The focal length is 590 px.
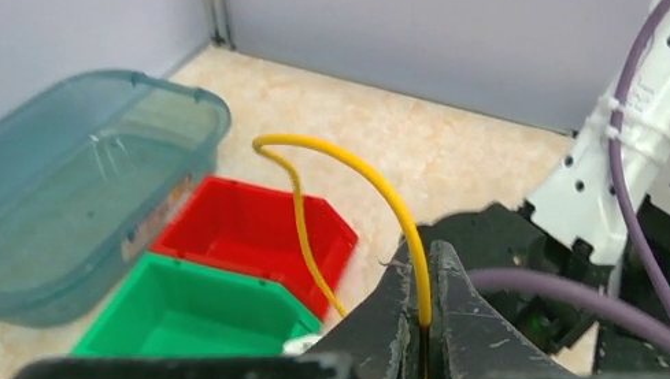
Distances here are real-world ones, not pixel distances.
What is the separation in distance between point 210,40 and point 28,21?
14.49 inches

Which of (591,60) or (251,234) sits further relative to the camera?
(591,60)

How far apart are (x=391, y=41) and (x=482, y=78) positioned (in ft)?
0.539

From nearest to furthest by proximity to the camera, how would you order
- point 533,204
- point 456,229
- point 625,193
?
point 456,229 < point 625,193 < point 533,204

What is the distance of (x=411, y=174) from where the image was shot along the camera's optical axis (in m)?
0.801

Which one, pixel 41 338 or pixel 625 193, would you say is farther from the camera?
pixel 41 338

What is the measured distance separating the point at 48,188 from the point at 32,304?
26.7cm

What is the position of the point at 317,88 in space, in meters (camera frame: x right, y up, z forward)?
(-0.025, 0.162, 0.960)

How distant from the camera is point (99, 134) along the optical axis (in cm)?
87.2

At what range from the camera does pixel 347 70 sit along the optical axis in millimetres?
1052

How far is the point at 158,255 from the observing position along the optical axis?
610 mm

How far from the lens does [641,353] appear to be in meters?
0.583

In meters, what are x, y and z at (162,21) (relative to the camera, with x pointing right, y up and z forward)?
(-0.270, 0.269, 0.987)

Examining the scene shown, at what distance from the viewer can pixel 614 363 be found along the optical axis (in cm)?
57.7

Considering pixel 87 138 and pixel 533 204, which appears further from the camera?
pixel 87 138

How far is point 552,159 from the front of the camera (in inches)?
32.09

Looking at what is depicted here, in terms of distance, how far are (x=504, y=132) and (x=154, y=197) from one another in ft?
1.626

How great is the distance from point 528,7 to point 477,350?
850mm

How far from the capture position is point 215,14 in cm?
108.3

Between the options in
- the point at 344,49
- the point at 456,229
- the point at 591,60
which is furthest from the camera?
the point at 344,49

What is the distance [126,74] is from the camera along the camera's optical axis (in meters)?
0.845

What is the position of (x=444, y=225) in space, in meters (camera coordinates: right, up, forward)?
(0.060, -0.019, 0.315)

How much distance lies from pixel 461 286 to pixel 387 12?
89.4 centimetres
